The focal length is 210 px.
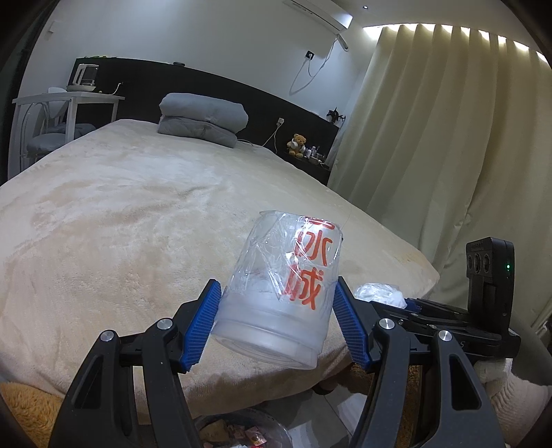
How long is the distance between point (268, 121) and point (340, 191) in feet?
3.432

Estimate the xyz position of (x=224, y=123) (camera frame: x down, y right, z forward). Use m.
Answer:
(-0.791, -0.389, 1.411)

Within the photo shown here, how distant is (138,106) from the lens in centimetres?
134.0

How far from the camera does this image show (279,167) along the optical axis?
1.308 m

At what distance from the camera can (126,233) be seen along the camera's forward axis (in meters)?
0.268

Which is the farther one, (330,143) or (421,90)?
(330,143)

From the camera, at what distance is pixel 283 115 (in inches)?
79.21

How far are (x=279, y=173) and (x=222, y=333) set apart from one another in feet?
3.531

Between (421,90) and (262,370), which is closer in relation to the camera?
(262,370)

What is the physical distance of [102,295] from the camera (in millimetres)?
174

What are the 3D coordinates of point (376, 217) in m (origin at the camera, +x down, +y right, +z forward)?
(-0.098, 0.817, 1.625)

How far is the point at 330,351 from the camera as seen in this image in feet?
0.937

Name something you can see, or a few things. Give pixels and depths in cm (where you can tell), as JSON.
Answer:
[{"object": "wad", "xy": [380, 295], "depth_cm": 18.5}, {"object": "clear plastic cup", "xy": [279, 293]}]

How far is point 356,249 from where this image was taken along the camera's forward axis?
552 mm

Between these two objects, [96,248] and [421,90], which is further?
[421,90]

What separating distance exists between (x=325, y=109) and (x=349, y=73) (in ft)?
2.095

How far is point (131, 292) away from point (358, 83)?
295.9 cm

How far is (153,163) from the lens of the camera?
23.68 inches
